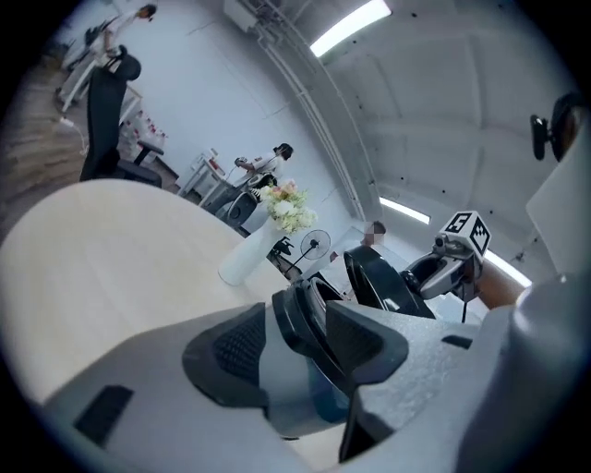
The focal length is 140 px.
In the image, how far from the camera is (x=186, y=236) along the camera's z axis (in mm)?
378

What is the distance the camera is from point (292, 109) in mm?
2450

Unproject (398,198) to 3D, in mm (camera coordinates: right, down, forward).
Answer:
(2942, -1089, 3478)

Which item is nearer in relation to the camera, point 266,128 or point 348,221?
point 266,128

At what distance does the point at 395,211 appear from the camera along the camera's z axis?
390.5 cm

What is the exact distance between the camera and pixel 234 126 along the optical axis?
7.151 ft

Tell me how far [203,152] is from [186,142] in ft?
1.28

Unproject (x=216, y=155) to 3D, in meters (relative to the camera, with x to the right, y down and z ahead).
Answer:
(-1.562, -1.555, 2.283)

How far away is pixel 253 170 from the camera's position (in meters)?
1.67

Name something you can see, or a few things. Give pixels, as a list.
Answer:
- lid (374, 277)

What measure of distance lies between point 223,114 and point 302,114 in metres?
1.71

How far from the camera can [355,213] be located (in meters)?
4.74

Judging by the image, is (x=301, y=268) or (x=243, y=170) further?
(x=301, y=268)

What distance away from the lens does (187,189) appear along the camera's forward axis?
217.3cm

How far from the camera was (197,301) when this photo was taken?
0.25 metres

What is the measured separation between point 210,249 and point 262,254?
206 millimetres

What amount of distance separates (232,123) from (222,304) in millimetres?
3172

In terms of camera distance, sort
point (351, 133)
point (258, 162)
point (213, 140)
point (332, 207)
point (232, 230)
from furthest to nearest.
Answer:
point (332, 207), point (351, 133), point (213, 140), point (258, 162), point (232, 230)
